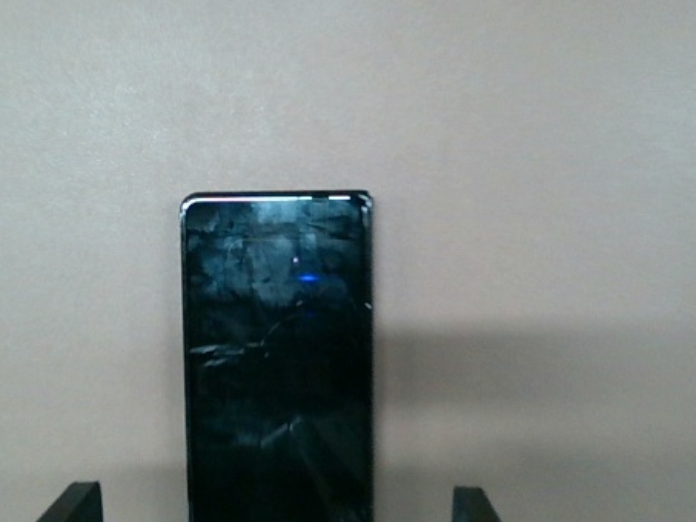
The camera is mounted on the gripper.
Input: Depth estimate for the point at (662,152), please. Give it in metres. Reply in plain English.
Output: The point at (662,152) lies at roughly 0.241 metres from the camera.
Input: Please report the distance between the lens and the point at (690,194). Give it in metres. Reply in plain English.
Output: In this image, the depth of the point at (690,194) is roughly 0.242 metres.
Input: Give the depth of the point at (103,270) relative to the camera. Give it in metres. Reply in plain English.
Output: The distance from the camera to the point at (103,270) is 0.229 metres.
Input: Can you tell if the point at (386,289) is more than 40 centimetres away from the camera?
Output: No
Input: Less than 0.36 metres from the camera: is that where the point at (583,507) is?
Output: Yes
